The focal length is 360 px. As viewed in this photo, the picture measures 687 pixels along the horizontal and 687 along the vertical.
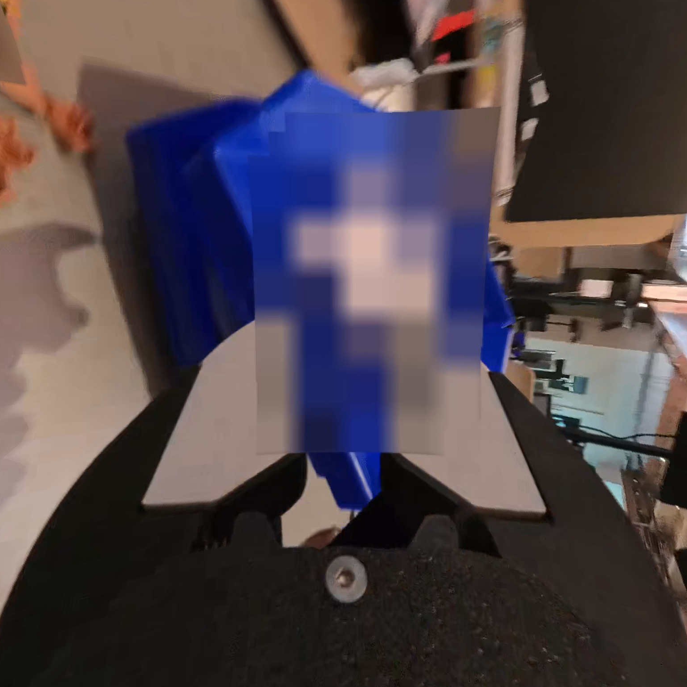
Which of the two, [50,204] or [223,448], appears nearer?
[223,448]

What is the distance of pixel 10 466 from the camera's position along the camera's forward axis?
0.194 meters

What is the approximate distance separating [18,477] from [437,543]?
23.9 cm

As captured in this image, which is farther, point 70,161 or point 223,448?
point 70,161

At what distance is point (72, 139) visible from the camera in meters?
0.187

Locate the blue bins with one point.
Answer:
[178,225]

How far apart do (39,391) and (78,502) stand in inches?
7.18

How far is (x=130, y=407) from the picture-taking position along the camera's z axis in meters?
0.245

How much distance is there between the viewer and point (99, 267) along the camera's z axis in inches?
8.48

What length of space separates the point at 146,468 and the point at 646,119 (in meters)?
0.617

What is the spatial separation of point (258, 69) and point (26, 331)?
267mm

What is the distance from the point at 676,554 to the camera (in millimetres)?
613

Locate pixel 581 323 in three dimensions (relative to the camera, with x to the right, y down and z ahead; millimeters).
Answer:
(2764, -250, 4122)

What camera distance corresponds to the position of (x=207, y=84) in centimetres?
25.7

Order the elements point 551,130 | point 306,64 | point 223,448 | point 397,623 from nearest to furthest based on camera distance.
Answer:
point 397,623
point 223,448
point 306,64
point 551,130

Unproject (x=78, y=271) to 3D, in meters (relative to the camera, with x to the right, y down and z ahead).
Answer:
(-0.152, -0.042, 0.206)

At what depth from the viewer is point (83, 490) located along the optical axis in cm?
6.5

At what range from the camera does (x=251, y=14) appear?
282 mm
